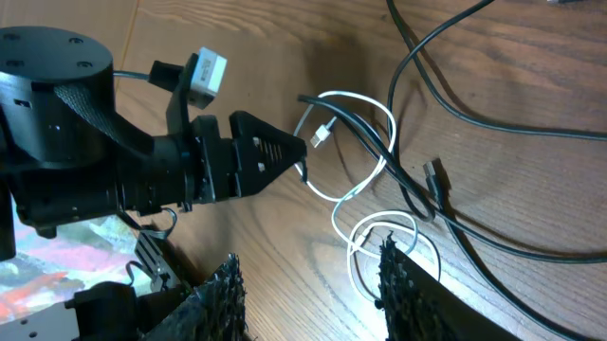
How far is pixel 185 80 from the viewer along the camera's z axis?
245mm

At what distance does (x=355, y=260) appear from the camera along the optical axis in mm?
314

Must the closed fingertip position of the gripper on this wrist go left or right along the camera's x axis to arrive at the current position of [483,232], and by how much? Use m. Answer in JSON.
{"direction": "right", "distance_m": 0.146}

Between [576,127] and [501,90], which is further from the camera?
[501,90]

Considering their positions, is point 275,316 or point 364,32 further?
point 275,316

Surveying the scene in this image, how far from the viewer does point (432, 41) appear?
0.282 metres

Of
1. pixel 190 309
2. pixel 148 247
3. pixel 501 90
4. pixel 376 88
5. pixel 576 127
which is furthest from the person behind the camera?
pixel 148 247

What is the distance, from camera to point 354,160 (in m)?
0.324

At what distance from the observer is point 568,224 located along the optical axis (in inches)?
8.34

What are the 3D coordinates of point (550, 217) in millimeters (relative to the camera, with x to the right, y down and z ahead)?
(179, 35, 218)

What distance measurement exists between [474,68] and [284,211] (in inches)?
9.83

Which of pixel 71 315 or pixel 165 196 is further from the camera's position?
pixel 71 315

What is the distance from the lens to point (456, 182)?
25.9 centimetres

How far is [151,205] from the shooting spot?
22.1 cm

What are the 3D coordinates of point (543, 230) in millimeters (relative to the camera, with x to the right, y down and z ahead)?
(175, 44, 220)

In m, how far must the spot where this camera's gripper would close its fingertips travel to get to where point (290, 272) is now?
0.287

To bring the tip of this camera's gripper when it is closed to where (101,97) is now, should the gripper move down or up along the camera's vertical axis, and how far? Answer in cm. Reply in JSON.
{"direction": "up", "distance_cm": 7.4}

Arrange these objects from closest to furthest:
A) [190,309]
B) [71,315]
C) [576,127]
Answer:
[190,309] → [576,127] → [71,315]

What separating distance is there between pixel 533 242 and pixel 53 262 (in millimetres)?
1083

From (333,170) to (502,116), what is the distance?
0.163m

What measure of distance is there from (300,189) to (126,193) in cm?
19.8

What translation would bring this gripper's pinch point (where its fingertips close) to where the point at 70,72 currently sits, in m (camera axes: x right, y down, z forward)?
(-0.115, -0.083, 0.058)

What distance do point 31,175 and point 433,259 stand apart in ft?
0.969

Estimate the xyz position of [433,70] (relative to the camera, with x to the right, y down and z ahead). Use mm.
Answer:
(122, -90, 279)

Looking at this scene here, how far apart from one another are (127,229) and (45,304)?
0.933ft

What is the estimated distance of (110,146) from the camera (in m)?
0.196

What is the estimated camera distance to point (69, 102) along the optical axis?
0.152 m
